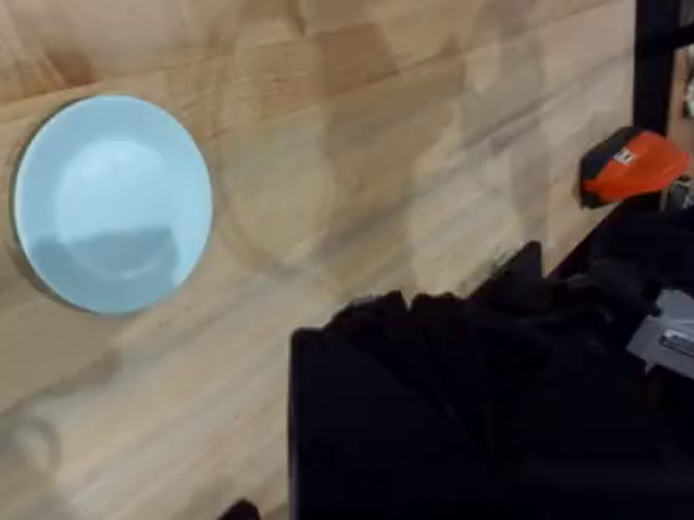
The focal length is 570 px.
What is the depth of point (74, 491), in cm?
31.0
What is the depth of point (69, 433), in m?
0.304
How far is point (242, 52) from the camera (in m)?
0.358
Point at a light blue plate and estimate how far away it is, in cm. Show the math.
Pixel: (115, 204)
Edge pixels: (112, 96), (112, 314)
Apparent span = 314 - 96 = 218 px
Physical span ≈ 11.4 cm
Distance from the camera = focal length × physical span / apparent span = 570 × 11.4 / 218 = 29.8 cm
